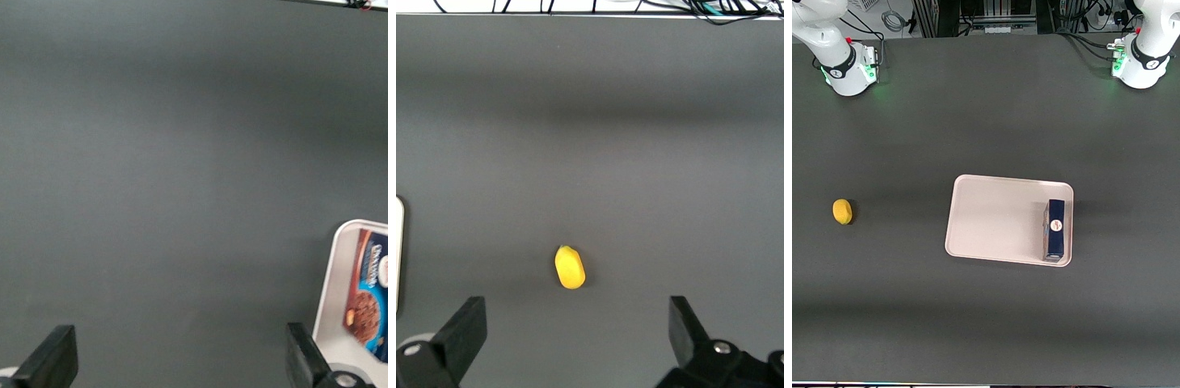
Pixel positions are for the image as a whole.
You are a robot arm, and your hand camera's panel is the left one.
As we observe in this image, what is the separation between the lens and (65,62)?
52.6 cm

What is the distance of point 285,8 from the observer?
1.701 feet

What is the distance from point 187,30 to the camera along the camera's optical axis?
52.3 cm

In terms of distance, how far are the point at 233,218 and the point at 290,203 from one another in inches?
3.47

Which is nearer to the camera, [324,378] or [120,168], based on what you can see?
[324,378]

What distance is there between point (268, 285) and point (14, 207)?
0.394 metres

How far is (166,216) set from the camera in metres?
0.534

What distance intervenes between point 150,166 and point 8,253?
0.815 feet

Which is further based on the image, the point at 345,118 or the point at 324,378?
the point at 345,118

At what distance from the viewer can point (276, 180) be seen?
20.78 inches

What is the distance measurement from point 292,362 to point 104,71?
492 mm

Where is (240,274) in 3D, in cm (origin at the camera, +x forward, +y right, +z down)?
(53.3, 7.0, 12.2)

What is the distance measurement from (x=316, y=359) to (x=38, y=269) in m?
0.506

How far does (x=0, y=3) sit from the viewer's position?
0.524 metres

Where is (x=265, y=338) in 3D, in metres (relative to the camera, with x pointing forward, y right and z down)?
(0.536, 0.110, 0.222)

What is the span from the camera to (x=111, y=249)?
535 millimetres

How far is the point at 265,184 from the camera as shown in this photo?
52.8 centimetres

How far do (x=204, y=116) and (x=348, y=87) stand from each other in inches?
8.43

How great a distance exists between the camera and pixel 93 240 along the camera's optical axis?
535mm

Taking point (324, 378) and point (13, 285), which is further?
point (13, 285)

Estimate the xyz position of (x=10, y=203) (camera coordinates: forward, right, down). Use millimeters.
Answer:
(531, -269, 15)
